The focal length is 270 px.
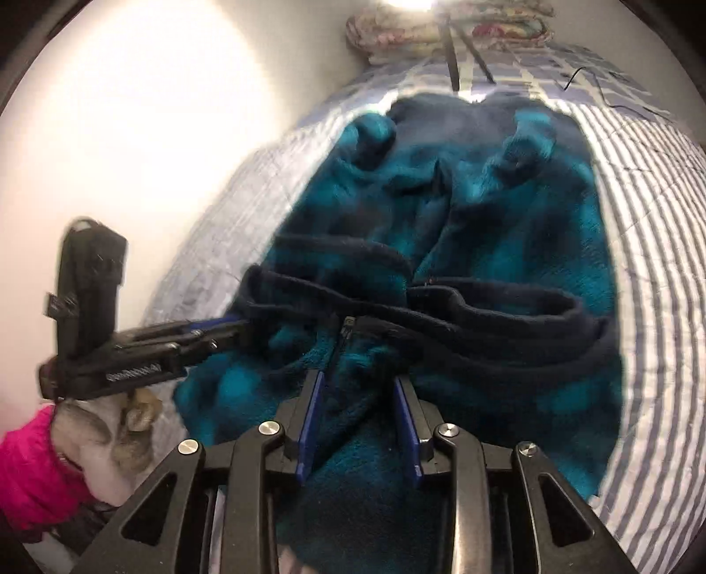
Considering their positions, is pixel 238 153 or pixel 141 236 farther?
pixel 238 153

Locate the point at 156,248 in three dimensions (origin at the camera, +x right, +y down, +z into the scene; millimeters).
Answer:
(-405, -117, 440)

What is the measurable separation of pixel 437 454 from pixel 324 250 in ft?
0.464

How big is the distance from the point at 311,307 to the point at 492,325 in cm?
10.5

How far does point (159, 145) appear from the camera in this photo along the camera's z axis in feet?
1.247

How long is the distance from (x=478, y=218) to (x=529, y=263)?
0.042 metres

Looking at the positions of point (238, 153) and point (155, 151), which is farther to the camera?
point (238, 153)

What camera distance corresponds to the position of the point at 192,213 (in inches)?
19.45

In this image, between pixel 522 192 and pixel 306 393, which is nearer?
pixel 306 393

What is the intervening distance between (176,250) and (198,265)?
17.1 centimetres

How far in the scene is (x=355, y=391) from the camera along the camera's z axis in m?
0.118

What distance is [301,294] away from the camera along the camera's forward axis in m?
0.172

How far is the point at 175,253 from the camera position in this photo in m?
0.480

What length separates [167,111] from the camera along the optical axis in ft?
1.181

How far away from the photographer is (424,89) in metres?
0.424

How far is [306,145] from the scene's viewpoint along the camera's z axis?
0.445 meters

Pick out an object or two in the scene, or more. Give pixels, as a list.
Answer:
- plain white wall (132, 110)

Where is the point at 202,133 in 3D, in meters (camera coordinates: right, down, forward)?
(-0.343, -0.388, 0.452)
